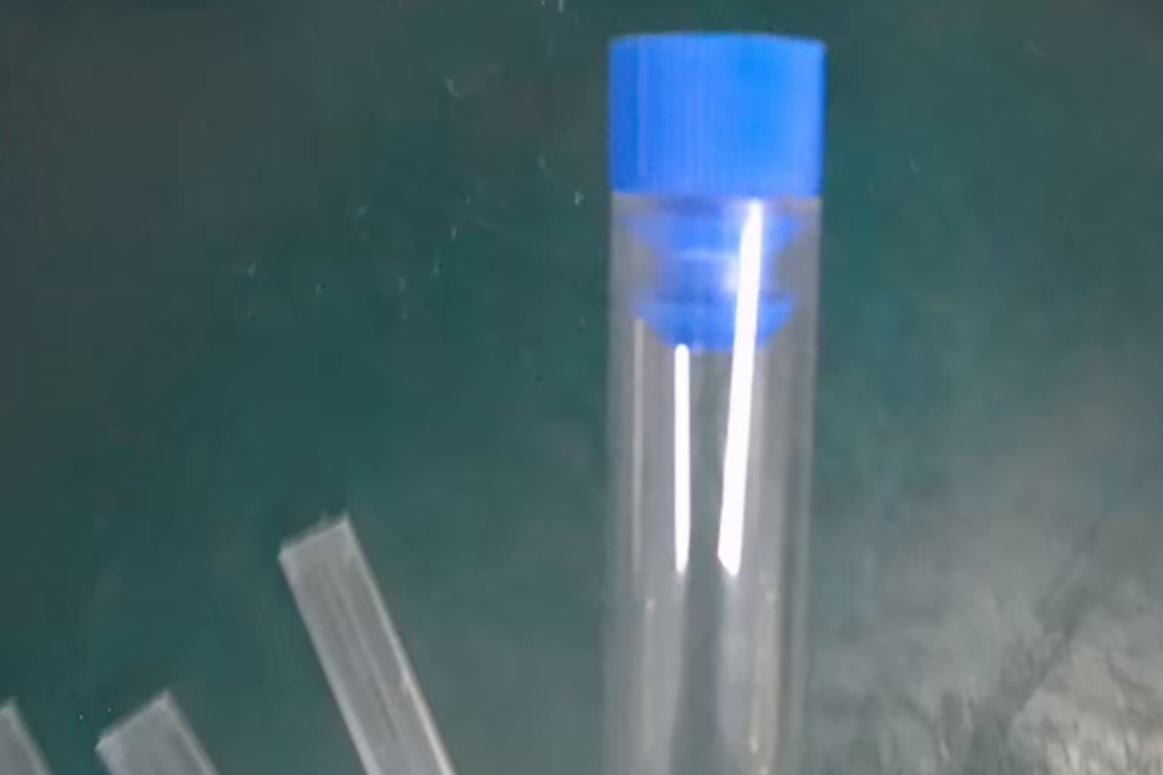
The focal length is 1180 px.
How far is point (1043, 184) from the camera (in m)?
0.268
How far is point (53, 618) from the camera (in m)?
0.248
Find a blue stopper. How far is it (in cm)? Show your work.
Pixel: (716, 102)
Edge pixels: (609, 116), (822, 116)
Apparent span = 822 - 609 = 213 px
Physical span ≈ 1.5 cm
Distance from the camera = focal length · physical span / apparent span = 1180 · 1.5 / 213 = 8.3 cm
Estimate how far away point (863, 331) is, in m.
0.263
